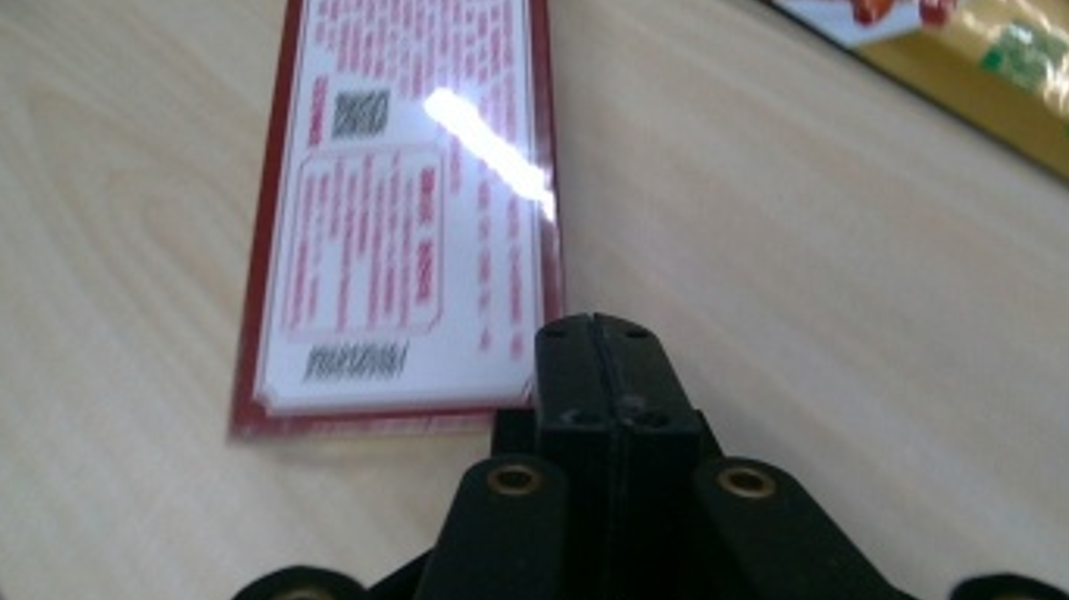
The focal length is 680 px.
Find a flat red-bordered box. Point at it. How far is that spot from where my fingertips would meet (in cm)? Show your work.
Where the fingertips would meet: pixel (574, 358), depth ≈ 11.2 cm
Flat red-bordered box: pixel (398, 179), depth ≈ 13.2 cm
Ahead = object depth − fingertip depth = 13.2 − 11.2 = 2.0 cm
Right of the fingertips ≈ -3.3 cm
Down from the fingertips ≈ -3.3 cm
Total distance = √(ahead² + right² + down²) = √(2.0² + (-3.3)² + (-3.3)²) = 5.1 cm
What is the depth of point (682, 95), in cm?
16.1
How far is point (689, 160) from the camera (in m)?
0.154
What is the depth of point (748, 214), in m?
0.148
